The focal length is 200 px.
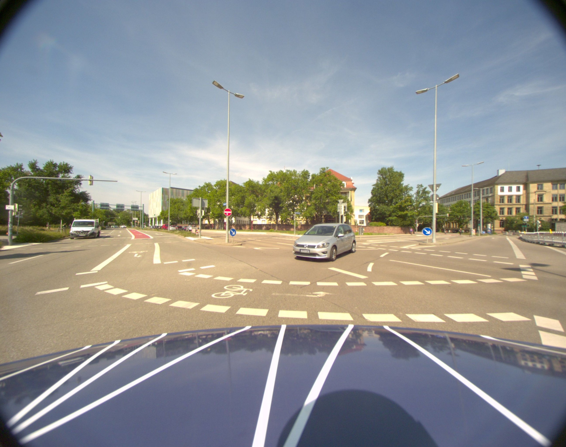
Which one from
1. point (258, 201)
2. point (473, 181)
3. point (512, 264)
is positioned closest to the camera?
point (512, 264)

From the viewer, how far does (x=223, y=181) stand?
232 ft

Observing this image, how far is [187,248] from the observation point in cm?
1414

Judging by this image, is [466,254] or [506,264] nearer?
[506,264]

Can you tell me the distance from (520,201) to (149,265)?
115777mm

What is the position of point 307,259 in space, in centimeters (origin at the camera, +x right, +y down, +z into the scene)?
(109, 156, 910)

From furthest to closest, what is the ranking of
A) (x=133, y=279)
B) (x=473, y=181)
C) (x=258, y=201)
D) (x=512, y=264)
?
(x=258, y=201) > (x=473, y=181) > (x=512, y=264) > (x=133, y=279)

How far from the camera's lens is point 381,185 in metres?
65.5

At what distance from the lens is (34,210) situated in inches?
1822

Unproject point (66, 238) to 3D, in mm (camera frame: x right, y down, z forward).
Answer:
(-26176, 1494, 23949)

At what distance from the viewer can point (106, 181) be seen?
1777 cm

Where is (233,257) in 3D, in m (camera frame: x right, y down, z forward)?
(-2.58, 1.60, 10.15)

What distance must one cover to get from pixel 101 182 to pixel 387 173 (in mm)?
71430

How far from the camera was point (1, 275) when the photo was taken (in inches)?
271

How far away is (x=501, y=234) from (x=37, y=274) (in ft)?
320

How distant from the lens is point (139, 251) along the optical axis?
42.5ft

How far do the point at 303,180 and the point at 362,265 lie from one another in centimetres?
5188

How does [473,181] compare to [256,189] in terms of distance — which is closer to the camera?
[473,181]

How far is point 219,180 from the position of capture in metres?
69.5

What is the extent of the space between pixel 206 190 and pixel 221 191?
10771 mm

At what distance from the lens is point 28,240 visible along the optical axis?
17388 millimetres

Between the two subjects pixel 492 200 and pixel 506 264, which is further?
pixel 492 200

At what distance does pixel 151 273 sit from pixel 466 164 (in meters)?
46.3
